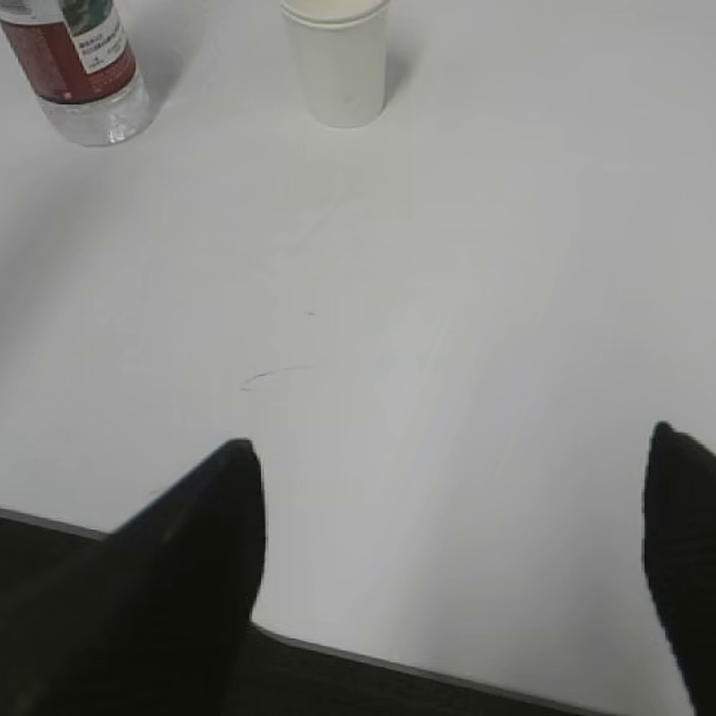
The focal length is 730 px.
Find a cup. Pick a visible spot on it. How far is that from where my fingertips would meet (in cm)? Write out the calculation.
Where the fingertips would meet: pixel (455, 484), depth ≈ 12.1 cm
Cup: pixel (337, 36), depth ≈ 44.4 cm
Forward = object depth - fingertip depth = 44.4 - 12.1 = 32.3 cm
Right of the fingertips ≈ -7.4 cm
Down from the fingertips ≈ -20.3 cm
Straight-line distance = √(forward² + right² + down²) = √(32.3² + (-7.4)² + (-20.3)²) = 38.9 cm
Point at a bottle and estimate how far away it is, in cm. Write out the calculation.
Location: (69, 44)
Opposite edges: (30, 81), (127, 42)
Apparent size = √((127 - 30)² + (81 - 42)²) = 105 px
Real size ≈ 6.2 cm
Distance = focal length · real size / apparent size = 730 · 6.2 / 105 = 43.1 cm
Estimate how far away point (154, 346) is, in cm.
39.8
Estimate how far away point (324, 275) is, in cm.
43.1
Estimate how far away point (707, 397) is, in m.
0.395
